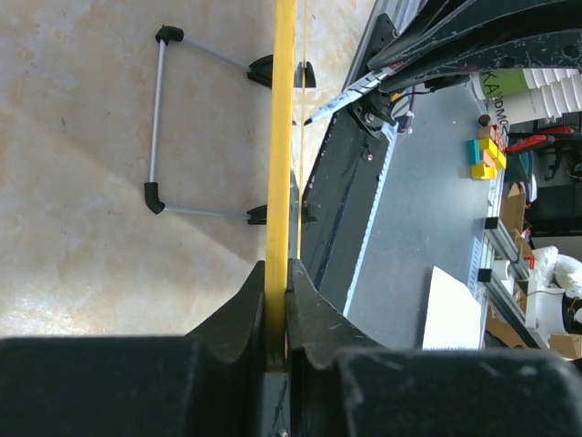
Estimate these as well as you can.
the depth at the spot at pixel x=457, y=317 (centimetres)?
Depth: 70.9 centimetres.
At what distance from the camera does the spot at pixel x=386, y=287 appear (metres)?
Around 0.549 metres.
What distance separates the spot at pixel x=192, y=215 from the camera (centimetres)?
33.3 centimetres, roughly.
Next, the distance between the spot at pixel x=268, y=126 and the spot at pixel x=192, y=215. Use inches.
~5.3 inches
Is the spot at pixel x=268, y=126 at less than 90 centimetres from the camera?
Yes.
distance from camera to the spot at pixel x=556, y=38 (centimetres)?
19.5 centimetres, roughly.
